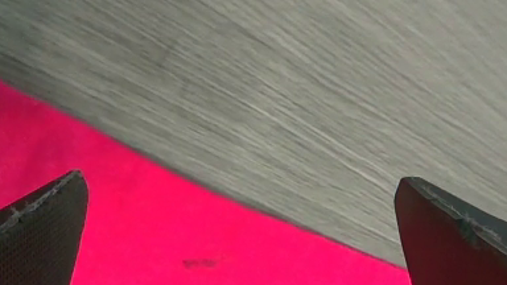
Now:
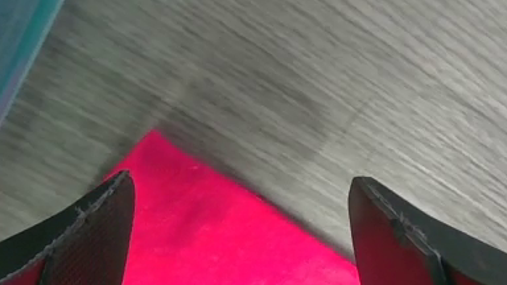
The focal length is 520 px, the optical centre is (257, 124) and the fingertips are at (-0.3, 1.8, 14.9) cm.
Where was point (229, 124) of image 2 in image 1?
[59, 67]
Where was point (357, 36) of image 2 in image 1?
out of view
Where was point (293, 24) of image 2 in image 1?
out of view
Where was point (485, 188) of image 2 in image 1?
[277, 104]
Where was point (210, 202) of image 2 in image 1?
[53, 142]
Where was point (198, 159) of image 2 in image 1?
[39, 102]
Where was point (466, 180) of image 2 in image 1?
[263, 99]
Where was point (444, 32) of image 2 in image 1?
out of view
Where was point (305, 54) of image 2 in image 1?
[118, 1]
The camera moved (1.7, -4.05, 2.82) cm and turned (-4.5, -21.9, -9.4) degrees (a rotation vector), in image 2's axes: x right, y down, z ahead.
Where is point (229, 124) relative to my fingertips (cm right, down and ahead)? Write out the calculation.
In image 1: (59, 67)
Lens distortion: small
Corrected for the turn = (59, 67) rotated by (4.5, 21.9, 9.4) degrees = (279, 16)
Parallax in y = 16 − 124 = -108 px
Pixels from centre = 16 − 124 = -108 px
Depth = (focal length × move down − pixels from centre × move ahead) / parallax = (520 × (-4.05) − (-108) × 2.82) / (-108) = (-2106 − (-304.56)) / (-108) = -1801.44 / (-108) = 16.7 cm
Right of the camera = (x − centre x) × depth / focal length = (229 − 257) × 16.7 / 520 = -0.9 cm
Down from the camera = (y − centre y) × depth / focal length = (124 − 124) × 16.7 / 520 = 0.0 cm
From the fingertips = (right, down, depth) − fingertips = (-0.9, 0.0, 16.7) − (-0.3, 1.8, 14.9) = (-0.6, -1.8, 1.8) cm
Would closing now pinch that exact spot? no
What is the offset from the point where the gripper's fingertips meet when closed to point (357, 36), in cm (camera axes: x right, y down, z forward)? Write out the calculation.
In image 1: out of view, so can't triangulate
Depth by eye ≈ 16.4 cm
Right of the camera = (x − centre x) × depth / focal length = (357 − 257) × 16.4 / 520 = 3.2 cm
Down from the camera = (y − centre y) × depth / focal length = (36 − 124) × 16.4 / 520 = -2.8 cm
From the fingertips = (right, down, depth) − fingertips = (3.2, -2.8, 16.4) − (-0.3, 1.8, 14.9) = (3.5, -4.6, 1.5) cm
Would closing now pinch that exact spot? no
